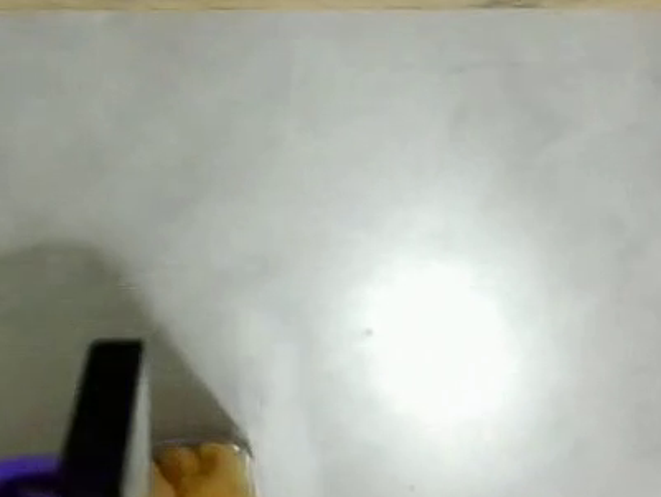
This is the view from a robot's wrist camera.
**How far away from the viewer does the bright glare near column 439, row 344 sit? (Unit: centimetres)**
Around 52.8 centimetres.

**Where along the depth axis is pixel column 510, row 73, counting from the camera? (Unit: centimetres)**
It's 48.7 centimetres away.

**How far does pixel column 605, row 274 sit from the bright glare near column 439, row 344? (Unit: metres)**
It comes to 0.077 metres.

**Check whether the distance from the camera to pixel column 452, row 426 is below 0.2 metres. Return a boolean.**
false

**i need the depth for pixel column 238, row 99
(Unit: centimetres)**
Pixel column 238, row 99 sits about 47.5 centimetres away.

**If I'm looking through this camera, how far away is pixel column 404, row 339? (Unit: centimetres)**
About 52.5 centimetres.

